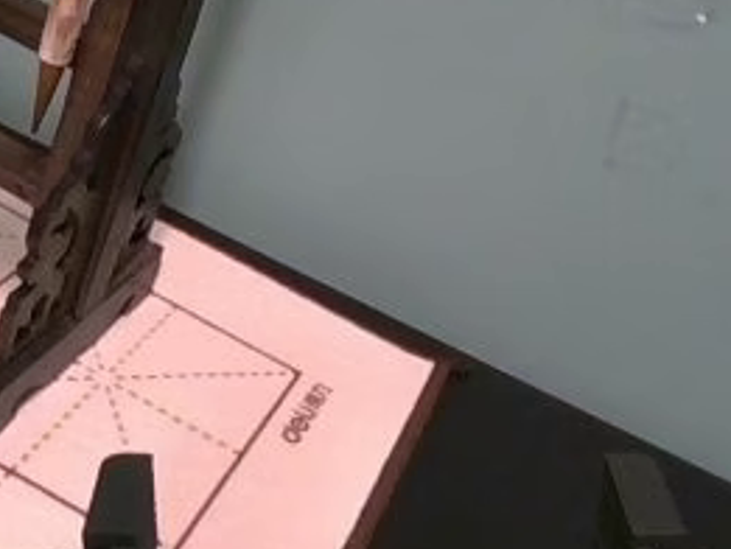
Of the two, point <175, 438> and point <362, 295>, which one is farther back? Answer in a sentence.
Given point <175, 438> and point <362, 295>, the farther one from the lens is point <362, 295>.
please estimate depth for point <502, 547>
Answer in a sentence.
Point <502, 547> lies at roughly 0.352 metres from the camera.
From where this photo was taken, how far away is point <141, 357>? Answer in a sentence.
The estimated depth of point <141, 357> from the camera is 0.364 metres.
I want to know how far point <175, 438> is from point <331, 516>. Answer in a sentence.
The actual distance between point <175, 438> and point <331, 516> is close to 0.052 metres.
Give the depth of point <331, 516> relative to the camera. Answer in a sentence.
Point <331, 516> appears at a camera distance of 0.338 metres.
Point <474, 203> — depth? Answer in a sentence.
The picture puts point <474, 203> at a depth of 0.420 metres.
